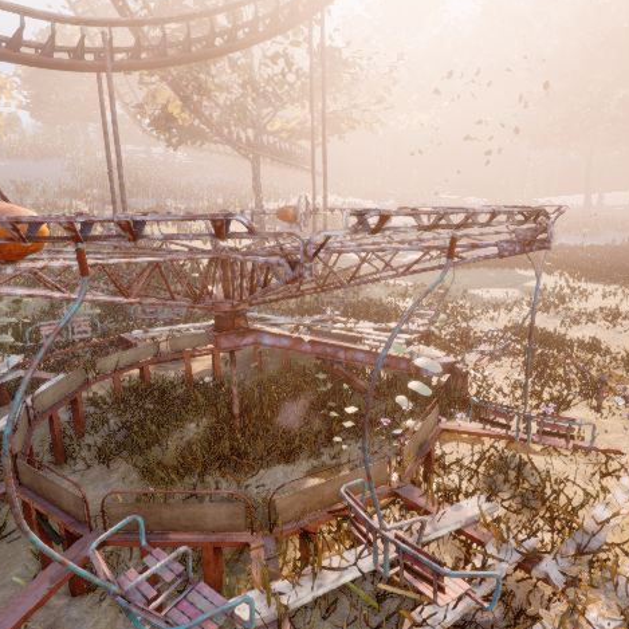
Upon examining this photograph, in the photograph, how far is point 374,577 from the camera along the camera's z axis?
4935 mm

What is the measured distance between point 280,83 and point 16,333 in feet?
60.2

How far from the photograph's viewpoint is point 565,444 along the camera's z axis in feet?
16.2

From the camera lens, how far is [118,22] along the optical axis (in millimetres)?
13157

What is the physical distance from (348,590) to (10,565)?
15.2 ft

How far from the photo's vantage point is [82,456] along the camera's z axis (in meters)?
7.85

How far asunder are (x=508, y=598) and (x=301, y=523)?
238 cm

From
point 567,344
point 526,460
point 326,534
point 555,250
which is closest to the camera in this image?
point 326,534

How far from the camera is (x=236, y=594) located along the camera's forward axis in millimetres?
4690

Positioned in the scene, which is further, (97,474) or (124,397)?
(124,397)

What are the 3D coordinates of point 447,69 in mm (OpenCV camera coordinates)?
(15719, -29022, 49808)

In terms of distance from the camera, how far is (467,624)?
420 centimetres

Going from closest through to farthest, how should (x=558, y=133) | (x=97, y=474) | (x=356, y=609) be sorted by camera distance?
(x=356, y=609)
(x=97, y=474)
(x=558, y=133)

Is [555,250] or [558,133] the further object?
[558,133]

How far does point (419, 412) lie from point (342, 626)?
4.77m

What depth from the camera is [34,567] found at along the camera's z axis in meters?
5.89

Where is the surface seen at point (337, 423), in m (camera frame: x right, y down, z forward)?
(0.42, 1.95, 7.76)

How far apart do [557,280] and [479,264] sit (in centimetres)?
456

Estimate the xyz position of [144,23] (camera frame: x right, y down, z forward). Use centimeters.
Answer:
(-541, -927, 1356)

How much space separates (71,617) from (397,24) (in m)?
62.5

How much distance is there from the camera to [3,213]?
3083mm

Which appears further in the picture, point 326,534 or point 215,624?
point 326,534

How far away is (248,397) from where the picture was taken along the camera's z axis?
9081 millimetres
